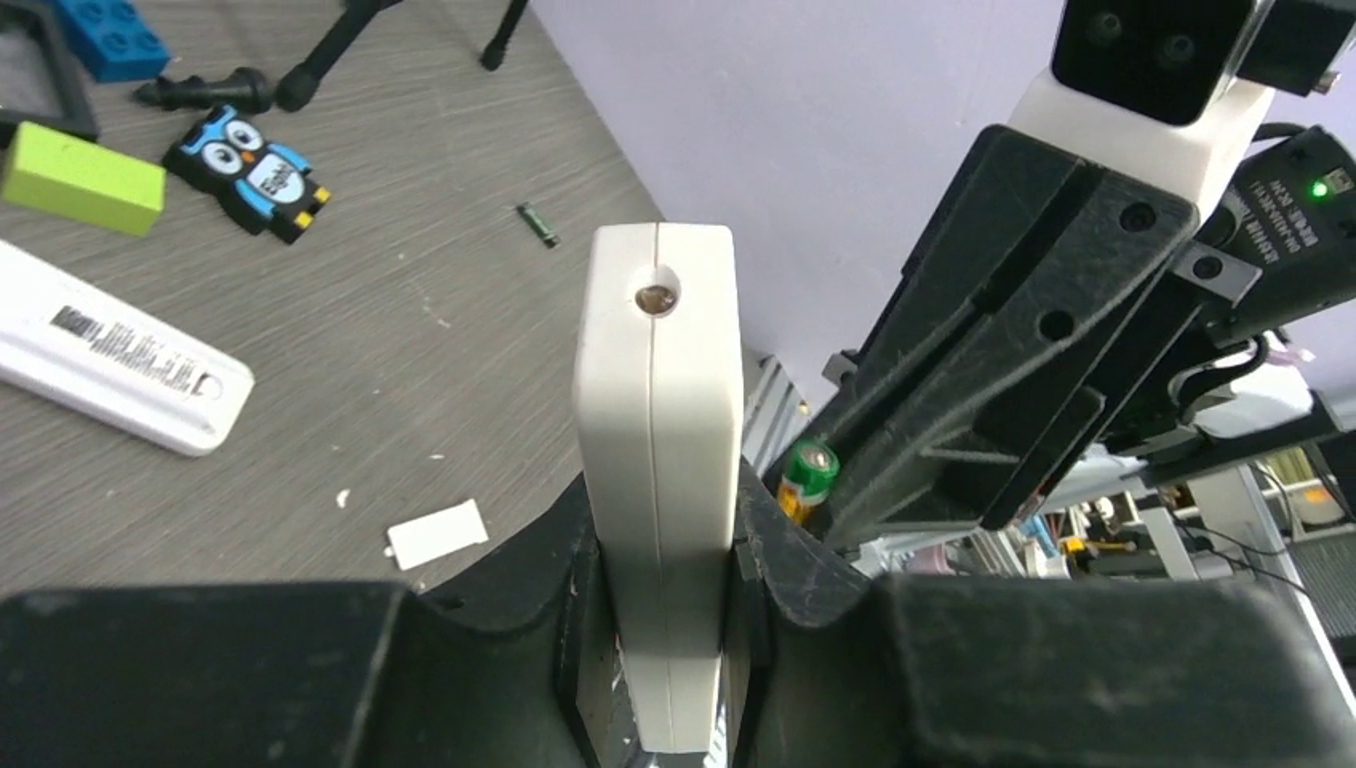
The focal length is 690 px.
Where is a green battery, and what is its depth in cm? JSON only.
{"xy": [525, 208], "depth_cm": 57.1}
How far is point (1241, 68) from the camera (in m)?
0.17
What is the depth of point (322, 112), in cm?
44.4
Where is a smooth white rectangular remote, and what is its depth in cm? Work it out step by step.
Position in the image: (91, 352)
Edges: (77, 410), (130, 306)
Size in the image = √((130 − 77)² + (410 − 306)²) = 117 px
True size ≈ 4.8 cm
Distance from the camera = focal length × true size / size in the image = 690 × 4.8 / 117 = 28.3 cm
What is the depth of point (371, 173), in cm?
45.7
